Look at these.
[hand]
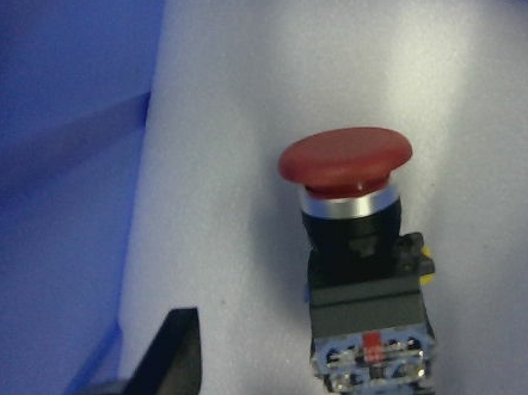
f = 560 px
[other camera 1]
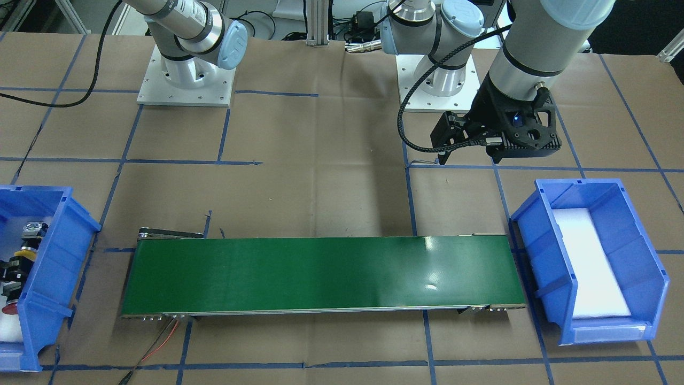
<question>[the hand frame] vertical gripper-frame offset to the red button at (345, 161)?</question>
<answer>up by 46 millimetres</answer>
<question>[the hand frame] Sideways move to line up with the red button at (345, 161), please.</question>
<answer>left by 6 millimetres</answer>
